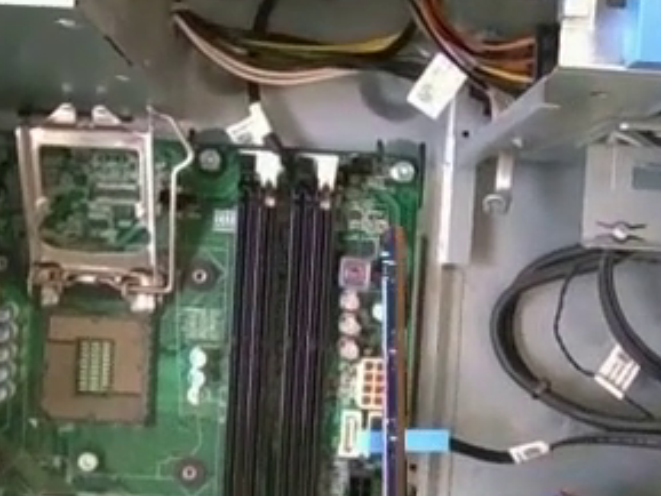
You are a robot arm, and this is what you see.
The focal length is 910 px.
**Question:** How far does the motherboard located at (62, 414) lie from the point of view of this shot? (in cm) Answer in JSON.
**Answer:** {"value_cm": 34}

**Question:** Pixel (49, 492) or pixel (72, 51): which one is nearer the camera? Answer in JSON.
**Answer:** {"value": "pixel (72, 51)"}

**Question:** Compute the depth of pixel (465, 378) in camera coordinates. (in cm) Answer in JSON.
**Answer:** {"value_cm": 36}

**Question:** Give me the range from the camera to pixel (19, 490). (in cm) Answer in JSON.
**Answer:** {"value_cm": 34}

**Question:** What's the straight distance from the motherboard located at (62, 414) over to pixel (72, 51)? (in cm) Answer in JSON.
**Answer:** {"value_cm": 15}

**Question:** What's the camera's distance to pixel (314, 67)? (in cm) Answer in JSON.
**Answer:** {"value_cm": 35}

